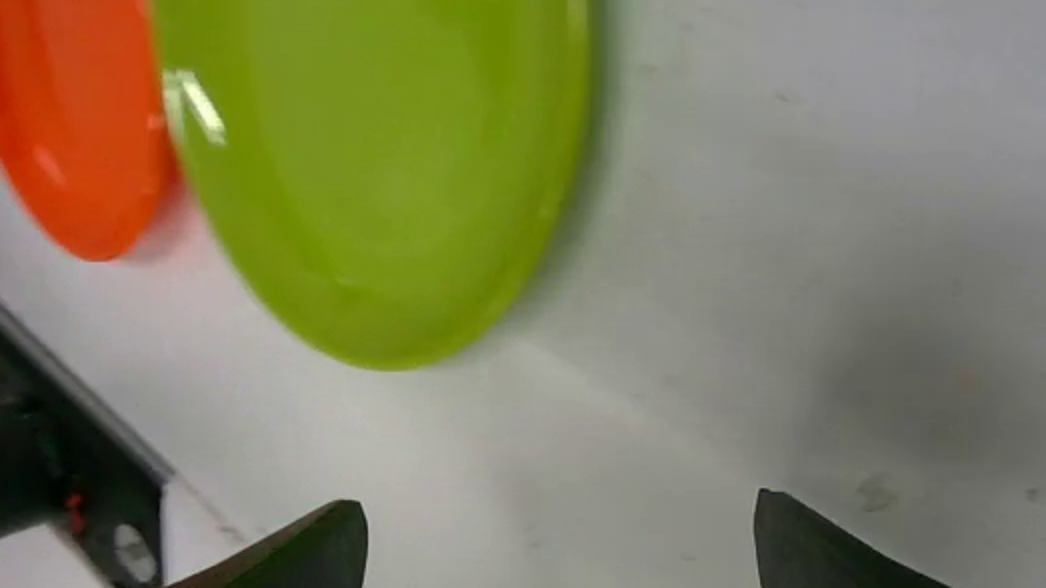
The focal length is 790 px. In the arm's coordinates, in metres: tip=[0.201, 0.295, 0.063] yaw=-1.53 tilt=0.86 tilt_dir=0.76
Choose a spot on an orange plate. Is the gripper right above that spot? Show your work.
Orange plate: at (49, 1)
Spot straight below the gripper: (659, 465)
Offset right in the image ~ -0.246 m
Offset up in the image ~ 0.128 m
Image right, in the arm's axes = (cos(yaw), sin(yaw)) = (cos(-1.53), sin(-1.53)) = (0.041, -0.999)
Image up, in the arm's axes = (-sin(yaw), cos(yaw)) = (0.999, 0.041)
Move = offset right * image right + offset up * image up = -0.246 * (0.041, -0.999) + 0.128 * (0.999, 0.041) = (0.118, 0.251) m
New position = tip + move = (0.201, 0.295) + (0.118, 0.251) = (0.319, 0.546) m
Distance to move = sqrt(0.118**2 + 0.251**2) = 0.277 m
Lined up (within 0.02 m)? 0.277 >= 0.02, so no
